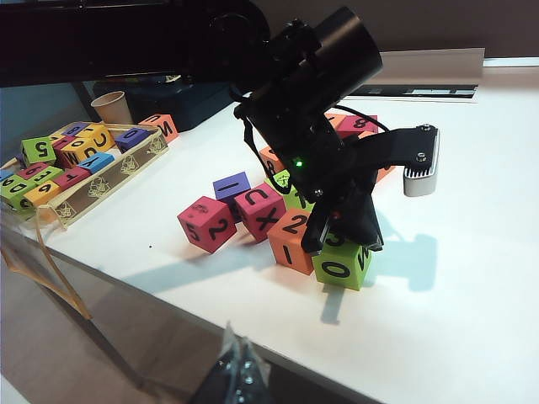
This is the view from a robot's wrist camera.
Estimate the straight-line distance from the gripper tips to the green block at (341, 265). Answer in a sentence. That's about 12 in.
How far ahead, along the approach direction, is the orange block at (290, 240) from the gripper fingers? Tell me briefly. 11 in along the approach axis.
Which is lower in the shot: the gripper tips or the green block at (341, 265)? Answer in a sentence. The gripper tips are lower in the shot.
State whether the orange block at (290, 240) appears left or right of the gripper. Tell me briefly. Right, I think.
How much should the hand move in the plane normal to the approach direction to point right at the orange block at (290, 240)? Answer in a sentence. Move 1 in right and 7 in down.
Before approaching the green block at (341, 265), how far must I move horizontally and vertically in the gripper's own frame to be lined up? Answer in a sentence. It's 3 in right and 7 in down.
